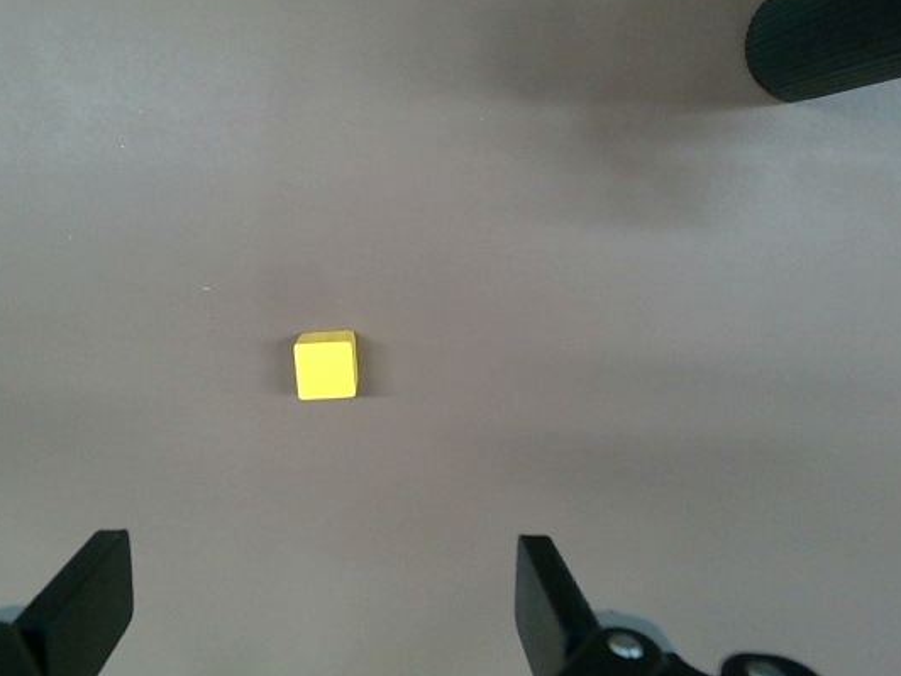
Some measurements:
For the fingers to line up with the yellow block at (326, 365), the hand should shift 26 millimetres to the left.
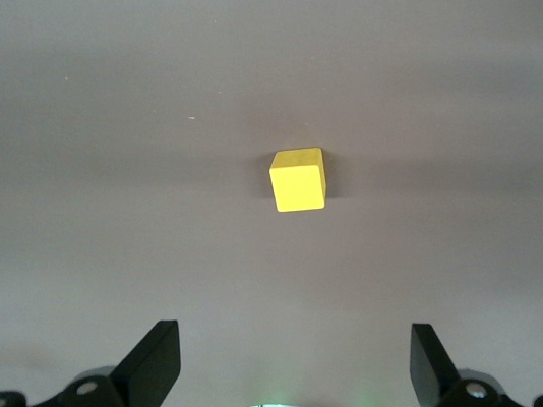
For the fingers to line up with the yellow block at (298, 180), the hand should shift 13 millimetres to the left.
